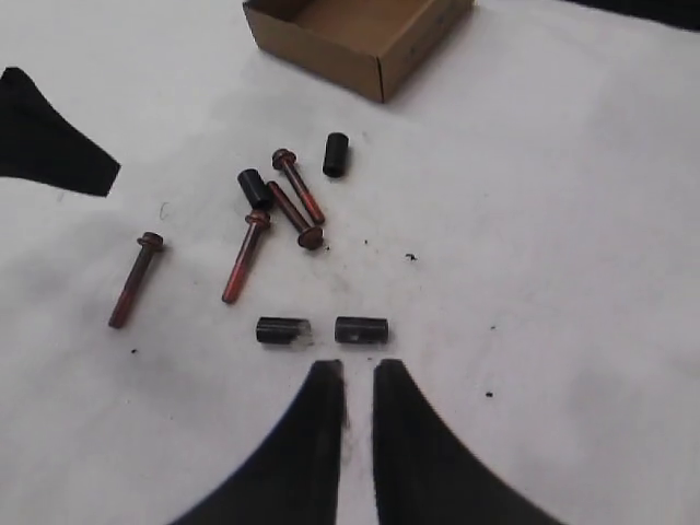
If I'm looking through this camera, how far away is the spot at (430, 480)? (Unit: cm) 7.2 cm
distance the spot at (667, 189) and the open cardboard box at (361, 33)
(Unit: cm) 29.3 cm
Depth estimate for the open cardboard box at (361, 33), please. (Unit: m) 0.505 m
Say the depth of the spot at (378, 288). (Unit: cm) 38.9 cm
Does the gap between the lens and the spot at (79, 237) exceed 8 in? yes
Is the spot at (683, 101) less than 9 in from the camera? no
